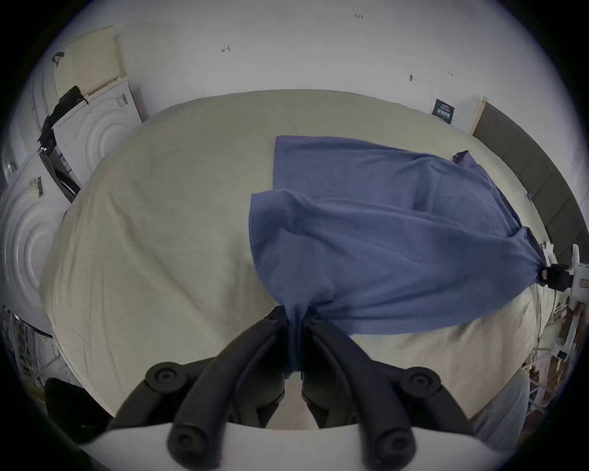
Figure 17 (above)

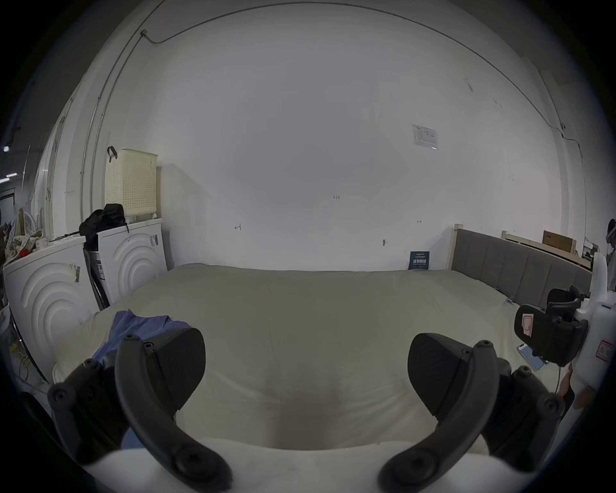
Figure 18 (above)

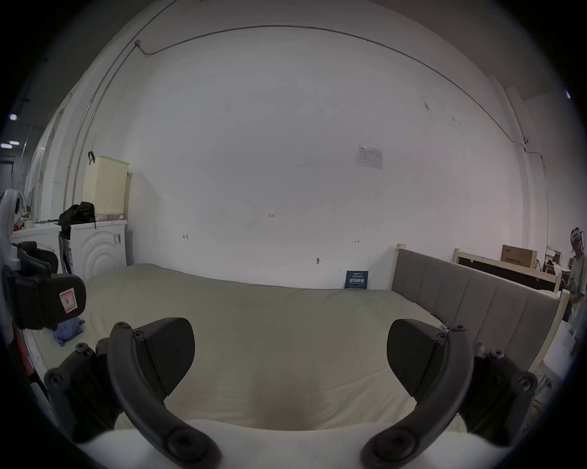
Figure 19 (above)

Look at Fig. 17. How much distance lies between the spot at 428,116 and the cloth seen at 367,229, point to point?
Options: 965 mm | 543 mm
965 mm
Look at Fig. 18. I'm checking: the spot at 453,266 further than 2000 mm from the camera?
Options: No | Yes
No
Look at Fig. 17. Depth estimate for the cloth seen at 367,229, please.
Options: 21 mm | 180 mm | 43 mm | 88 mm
180 mm
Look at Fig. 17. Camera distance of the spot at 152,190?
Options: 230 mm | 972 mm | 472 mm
230 mm
